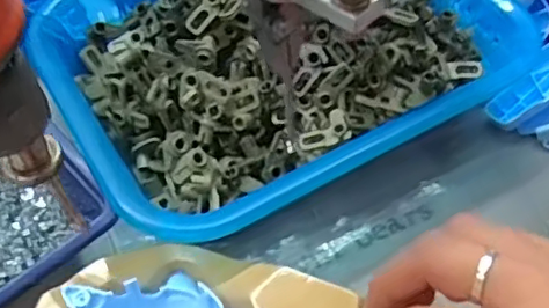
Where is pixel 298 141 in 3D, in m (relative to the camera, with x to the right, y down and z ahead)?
(0.012, -0.006, 0.345)

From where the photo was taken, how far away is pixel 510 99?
408mm

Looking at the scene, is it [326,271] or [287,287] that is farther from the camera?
[326,271]

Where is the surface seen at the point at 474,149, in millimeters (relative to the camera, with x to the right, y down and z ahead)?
(120, -2, 399)

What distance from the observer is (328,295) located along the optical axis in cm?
28.6

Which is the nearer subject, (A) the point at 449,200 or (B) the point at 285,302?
(B) the point at 285,302

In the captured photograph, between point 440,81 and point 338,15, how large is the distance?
0.188 metres

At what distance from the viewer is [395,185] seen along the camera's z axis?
1.262ft

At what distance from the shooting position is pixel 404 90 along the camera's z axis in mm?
351

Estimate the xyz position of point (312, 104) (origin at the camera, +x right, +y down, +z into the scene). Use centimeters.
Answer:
(2.1, -2.7, 36.2)

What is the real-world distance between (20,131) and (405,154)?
0.277m

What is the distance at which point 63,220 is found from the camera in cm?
33.9

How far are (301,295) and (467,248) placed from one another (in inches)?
3.08

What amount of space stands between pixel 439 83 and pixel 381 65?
0.104 feet

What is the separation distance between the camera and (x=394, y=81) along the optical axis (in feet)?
1.166

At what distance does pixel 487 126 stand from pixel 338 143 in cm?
12.3

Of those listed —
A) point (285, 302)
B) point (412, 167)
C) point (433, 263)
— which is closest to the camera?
point (433, 263)

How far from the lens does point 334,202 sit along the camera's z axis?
0.378 m

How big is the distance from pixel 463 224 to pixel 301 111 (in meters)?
0.136

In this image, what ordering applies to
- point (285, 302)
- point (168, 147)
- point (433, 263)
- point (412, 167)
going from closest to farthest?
point (433, 263), point (285, 302), point (168, 147), point (412, 167)

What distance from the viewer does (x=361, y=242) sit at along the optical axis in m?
0.363

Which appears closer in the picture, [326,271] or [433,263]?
[433,263]

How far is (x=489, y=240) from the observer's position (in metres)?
0.242
